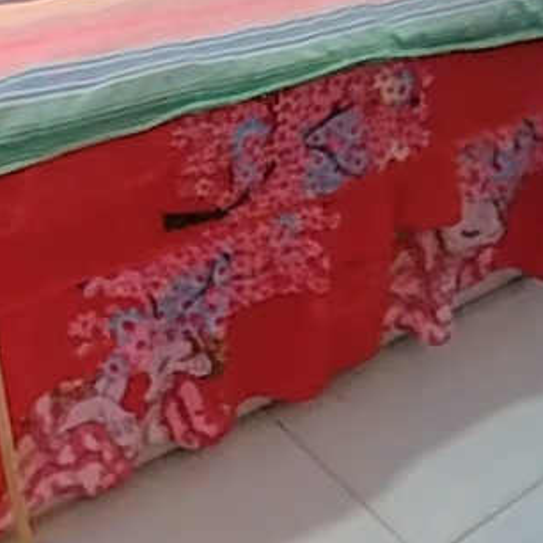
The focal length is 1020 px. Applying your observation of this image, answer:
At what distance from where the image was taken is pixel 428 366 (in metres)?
1.270

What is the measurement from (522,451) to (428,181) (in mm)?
331

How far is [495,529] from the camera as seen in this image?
1.126m

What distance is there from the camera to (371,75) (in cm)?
97.6

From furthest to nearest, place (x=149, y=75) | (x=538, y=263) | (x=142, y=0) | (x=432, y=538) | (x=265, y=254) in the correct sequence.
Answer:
(x=538, y=263), (x=432, y=538), (x=265, y=254), (x=142, y=0), (x=149, y=75)

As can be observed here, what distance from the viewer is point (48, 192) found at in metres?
0.785

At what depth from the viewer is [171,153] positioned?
2.804 ft

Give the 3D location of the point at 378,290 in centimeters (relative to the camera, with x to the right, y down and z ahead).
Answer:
(11.7, 2.0, 113.8)

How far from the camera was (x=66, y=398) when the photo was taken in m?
0.934

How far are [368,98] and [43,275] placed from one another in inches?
14.44

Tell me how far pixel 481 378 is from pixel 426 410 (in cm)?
13.4

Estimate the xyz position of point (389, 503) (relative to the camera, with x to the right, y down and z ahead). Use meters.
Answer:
(0.127, 0.251, 1.141)

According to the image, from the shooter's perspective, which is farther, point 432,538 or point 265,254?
point 432,538

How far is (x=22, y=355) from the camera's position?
0.849 metres

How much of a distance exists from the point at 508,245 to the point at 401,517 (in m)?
0.384

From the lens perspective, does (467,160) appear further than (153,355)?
Yes

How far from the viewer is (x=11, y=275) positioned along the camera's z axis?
2.629 feet

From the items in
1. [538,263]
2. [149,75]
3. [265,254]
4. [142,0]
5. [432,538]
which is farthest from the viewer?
[538,263]

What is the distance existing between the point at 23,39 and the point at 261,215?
28.6cm

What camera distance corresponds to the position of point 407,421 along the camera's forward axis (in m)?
1.209

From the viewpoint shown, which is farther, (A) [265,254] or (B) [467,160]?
(B) [467,160]

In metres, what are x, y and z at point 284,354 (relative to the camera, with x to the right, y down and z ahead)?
(0.013, 0.085, 1.069)

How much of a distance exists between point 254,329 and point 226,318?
5.5cm
